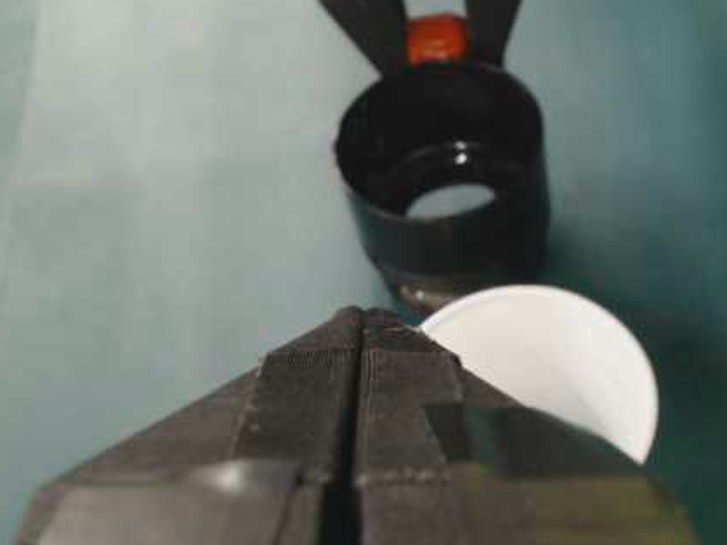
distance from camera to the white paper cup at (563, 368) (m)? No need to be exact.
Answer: 0.34m
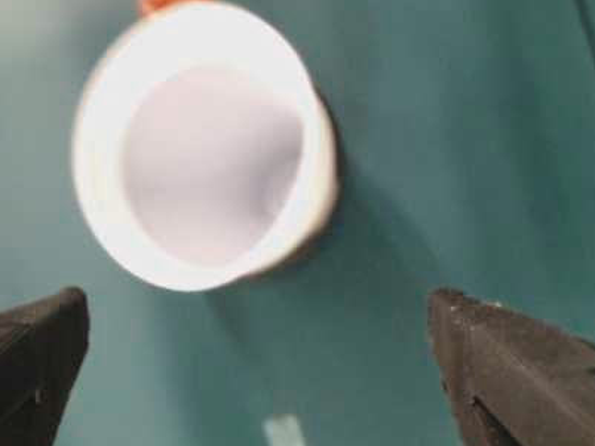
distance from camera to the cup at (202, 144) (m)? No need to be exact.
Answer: 0.32m
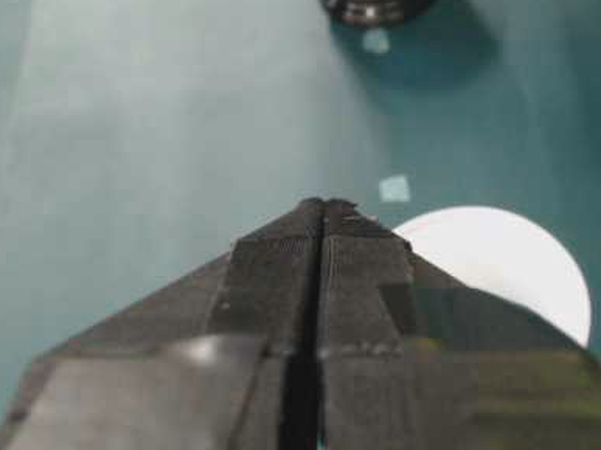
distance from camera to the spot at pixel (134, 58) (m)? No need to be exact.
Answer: 0.51m
